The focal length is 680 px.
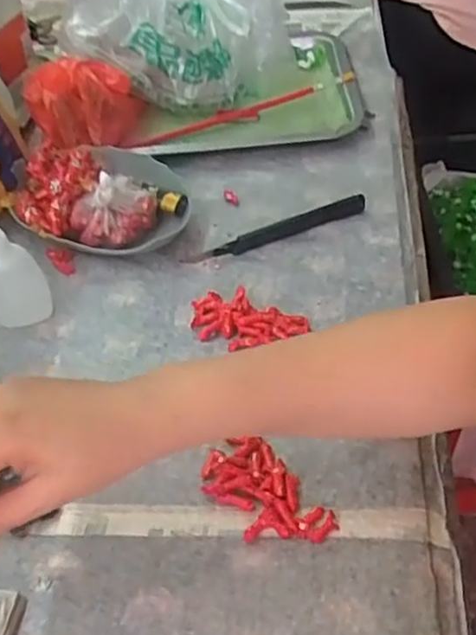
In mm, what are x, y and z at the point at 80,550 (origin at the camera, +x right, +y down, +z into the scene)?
(-93, 139, 398)

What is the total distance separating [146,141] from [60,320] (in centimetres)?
22.3

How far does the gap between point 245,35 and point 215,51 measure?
3.3cm

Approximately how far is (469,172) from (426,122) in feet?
0.686

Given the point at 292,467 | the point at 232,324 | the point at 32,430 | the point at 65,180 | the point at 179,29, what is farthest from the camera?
the point at 179,29

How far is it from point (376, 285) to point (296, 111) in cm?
23.9

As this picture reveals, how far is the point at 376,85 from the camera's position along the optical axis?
712 mm

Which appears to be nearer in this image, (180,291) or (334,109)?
(180,291)

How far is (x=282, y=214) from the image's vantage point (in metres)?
0.595

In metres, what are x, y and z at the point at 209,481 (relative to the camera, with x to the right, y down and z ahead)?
(-0.017, 0.102, 0.417)

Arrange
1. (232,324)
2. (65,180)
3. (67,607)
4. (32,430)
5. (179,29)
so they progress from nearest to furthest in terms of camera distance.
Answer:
(32,430), (67,607), (232,324), (65,180), (179,29)

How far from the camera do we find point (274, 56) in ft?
2.374

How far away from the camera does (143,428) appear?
1.047ft

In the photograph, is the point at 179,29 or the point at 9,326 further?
the point at 179,29

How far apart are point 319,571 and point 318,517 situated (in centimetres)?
3.2

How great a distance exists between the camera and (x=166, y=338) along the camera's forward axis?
0.509 m

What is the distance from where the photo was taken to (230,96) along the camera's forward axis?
692mm

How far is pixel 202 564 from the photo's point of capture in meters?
0.387

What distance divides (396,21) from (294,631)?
96.6 cm

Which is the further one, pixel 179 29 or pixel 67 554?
pixel 179 29

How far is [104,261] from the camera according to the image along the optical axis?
1.862 ft

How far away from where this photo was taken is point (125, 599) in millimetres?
374

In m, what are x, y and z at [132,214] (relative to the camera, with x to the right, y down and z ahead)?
(-0.087, -0.085, 0.574)
